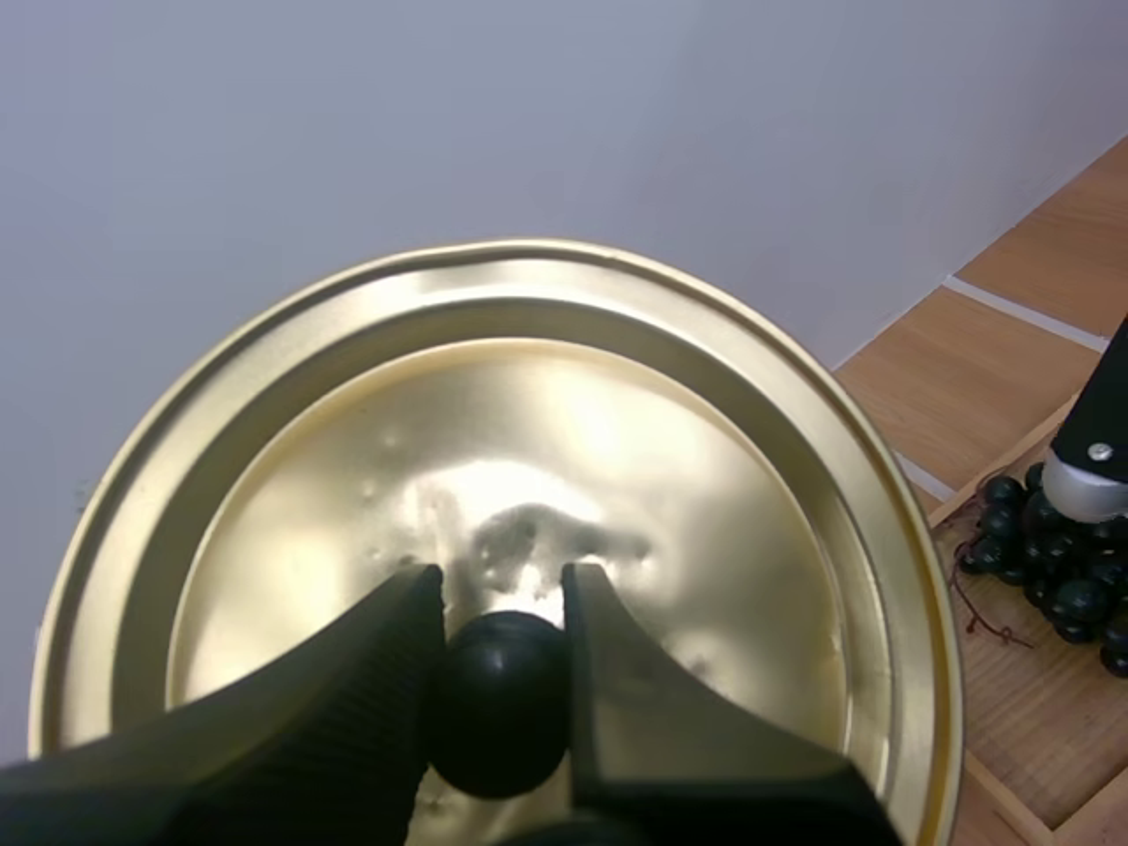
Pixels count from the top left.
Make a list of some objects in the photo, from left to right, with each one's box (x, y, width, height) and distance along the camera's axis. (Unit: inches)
1. gold metal plate: [30, 241, 932, 601]; 5.7 in
2. wooden tray: [929, 400, 199, 446]; 14.1 in

